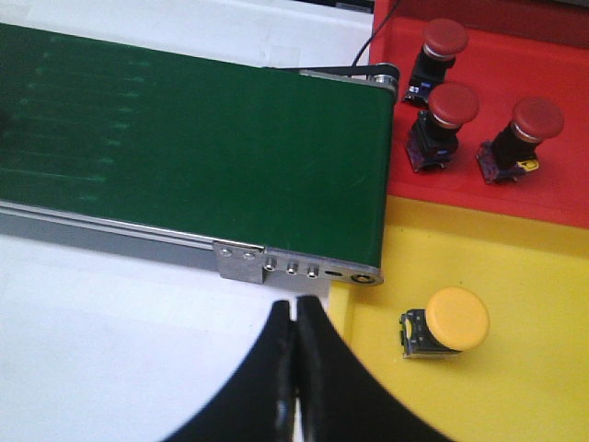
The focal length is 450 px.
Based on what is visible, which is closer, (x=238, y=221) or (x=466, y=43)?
(x=238, y=221)

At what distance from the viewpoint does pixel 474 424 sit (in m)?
0.316

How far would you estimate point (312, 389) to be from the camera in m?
0.077

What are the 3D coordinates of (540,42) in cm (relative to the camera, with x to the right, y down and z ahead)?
(26.2, -17.6, 48.1)

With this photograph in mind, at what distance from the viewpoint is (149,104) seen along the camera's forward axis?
33.7 centimetres

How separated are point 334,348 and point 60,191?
0.888 ft

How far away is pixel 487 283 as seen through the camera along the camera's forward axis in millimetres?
362

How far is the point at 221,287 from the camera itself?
13.89 inches

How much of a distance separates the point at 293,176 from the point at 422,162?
0.429ft

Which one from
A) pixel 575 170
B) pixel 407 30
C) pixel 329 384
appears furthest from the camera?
pixel 407 30

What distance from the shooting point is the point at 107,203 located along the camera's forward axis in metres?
0.300

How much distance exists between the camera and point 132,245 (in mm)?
363

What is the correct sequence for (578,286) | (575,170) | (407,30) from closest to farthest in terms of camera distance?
1. (578,286)
2. (575,170)
3. (407,30)

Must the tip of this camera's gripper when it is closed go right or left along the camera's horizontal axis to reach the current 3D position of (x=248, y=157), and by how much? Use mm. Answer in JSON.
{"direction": "left", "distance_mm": 33}

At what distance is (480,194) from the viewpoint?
0.395 metres

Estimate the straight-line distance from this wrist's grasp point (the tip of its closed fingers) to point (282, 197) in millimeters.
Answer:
198

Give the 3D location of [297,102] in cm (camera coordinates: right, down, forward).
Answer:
(0.5, -8.2, 34.6)

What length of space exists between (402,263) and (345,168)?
0.322 ft

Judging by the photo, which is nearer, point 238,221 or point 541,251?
point 238,221

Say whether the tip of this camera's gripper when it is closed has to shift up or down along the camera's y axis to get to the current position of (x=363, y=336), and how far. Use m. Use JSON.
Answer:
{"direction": "down", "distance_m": 0.062}

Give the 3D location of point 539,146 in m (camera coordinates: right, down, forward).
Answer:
(0.230, -0.059, 0.424)

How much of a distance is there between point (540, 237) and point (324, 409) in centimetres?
35.7

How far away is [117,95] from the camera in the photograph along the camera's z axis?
0.339 metres

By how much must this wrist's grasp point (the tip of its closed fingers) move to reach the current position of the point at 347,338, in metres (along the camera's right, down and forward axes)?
(0.037, 0.060, 0.209)

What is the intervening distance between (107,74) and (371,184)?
215mm

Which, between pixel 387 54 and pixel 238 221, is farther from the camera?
pixel 387 54

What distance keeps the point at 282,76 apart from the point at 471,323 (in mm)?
223
